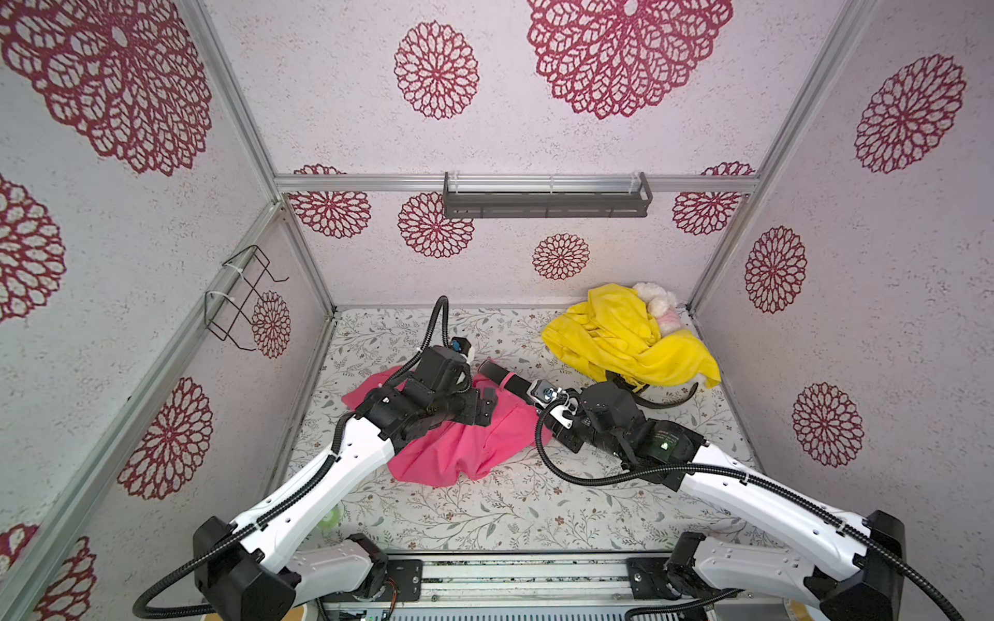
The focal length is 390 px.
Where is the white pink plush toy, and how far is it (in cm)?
(661, 302), 102.5 cm
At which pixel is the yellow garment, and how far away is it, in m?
(613, 332), 1.010 m
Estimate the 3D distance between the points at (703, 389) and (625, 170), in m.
0.609
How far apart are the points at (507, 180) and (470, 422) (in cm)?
59.5
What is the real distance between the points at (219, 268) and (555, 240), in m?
0.811
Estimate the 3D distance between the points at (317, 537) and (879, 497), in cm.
107.3
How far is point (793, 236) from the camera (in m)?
0.876
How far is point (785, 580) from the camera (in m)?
0.501
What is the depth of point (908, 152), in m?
0.629
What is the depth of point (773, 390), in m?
0.943
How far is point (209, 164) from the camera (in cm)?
75.8
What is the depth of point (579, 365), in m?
1.071
